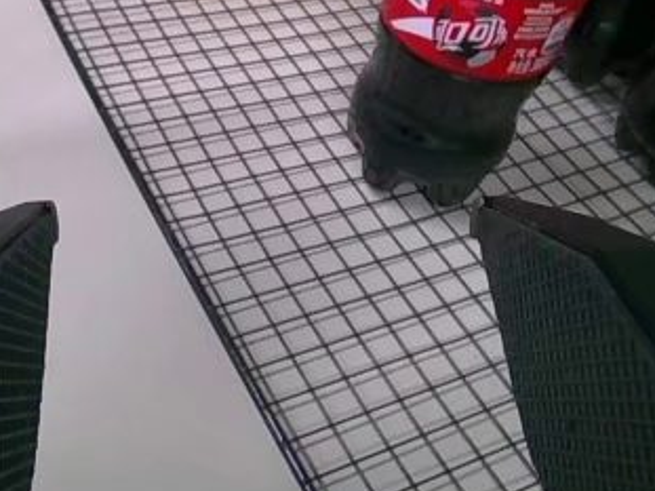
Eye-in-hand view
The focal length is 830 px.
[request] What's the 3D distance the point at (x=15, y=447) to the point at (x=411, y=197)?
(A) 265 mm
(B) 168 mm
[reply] (A)
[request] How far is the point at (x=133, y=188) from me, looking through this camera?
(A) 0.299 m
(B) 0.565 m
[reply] (A)
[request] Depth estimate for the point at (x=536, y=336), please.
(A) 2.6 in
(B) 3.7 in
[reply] (B)
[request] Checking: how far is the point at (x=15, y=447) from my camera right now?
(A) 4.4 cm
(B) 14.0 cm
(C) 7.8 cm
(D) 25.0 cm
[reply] (C)
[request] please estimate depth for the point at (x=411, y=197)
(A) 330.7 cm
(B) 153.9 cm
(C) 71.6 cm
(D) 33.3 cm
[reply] (D)
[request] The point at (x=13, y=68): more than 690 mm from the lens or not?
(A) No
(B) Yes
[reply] (A)
